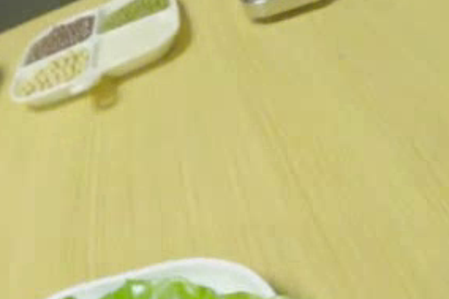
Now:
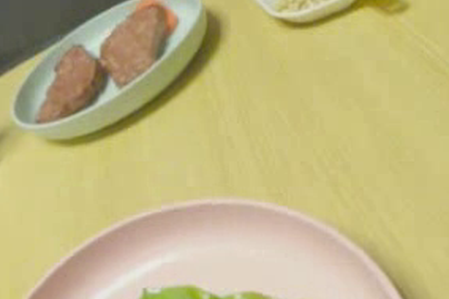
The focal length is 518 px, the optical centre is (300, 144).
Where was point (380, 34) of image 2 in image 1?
[72, 128]
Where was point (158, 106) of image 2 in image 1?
out of view
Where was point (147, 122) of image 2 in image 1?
out of view
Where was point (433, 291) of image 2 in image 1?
out of view
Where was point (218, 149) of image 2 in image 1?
out of view
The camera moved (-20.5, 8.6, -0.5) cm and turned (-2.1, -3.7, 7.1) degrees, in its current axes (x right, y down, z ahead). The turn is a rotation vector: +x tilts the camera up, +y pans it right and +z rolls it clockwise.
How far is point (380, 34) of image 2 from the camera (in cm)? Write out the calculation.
Match in image 1: (72, 128)
Lens distortion: too large to triangulate
Depth ≈ 37.2 cm
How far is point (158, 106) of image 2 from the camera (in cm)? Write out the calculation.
Match in image 1: out of view, so can't triangulate
Depth ≈ 39.9 cm
